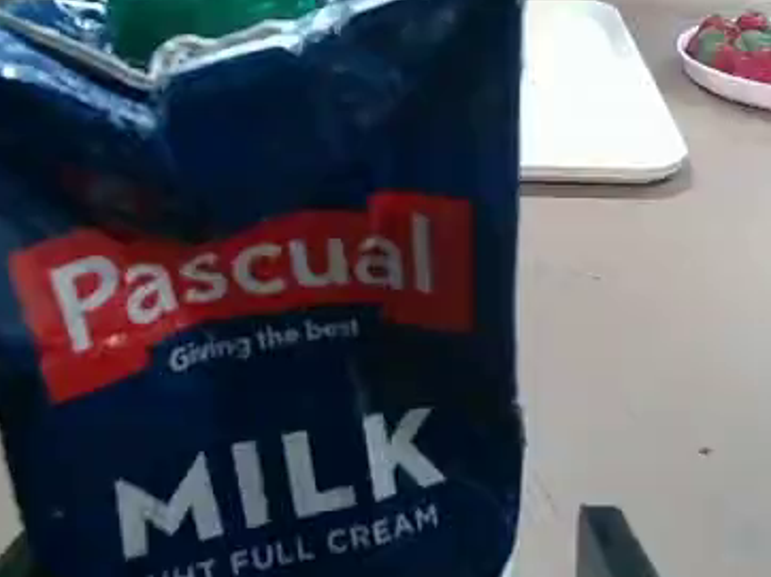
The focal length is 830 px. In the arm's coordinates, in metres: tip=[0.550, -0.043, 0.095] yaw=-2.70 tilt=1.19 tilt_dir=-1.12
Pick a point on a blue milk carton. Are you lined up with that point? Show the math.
Blue milk carton: at (254, 350)
Where the gripper would land, going straight down: (341, 513)
Error right in the image ~ -0.004 m
Error up in the image ~ -0.032 m, ignoring height (the point only appears above the landing spot because of the viewpoint)
Image right, in the arm's axes = (cos(yaw), sin(yaw)) = (cos(-2.70), sin(-2.70)) = (-0.904, -0.427)
Image up, in the arm's axes = (-sin(yaw), cos(yaw)) = (0.427, -0.904)
Move = error right * image right + error up * image up = -0.004 * (-0.904, -0.427) + (-0.032) * (0.427, -0.904) = (-0.010, 0.031) m
Target = tip + move = (0.550, -0.043) + (-0.010, 0.031) = (0.540, -0.012) m
Length of the move = sqrt((-0.010)**2 + 0.031**2) = 0.033 m
Lined up (within 0.02 m)? 0.033 >= 0.02, so no
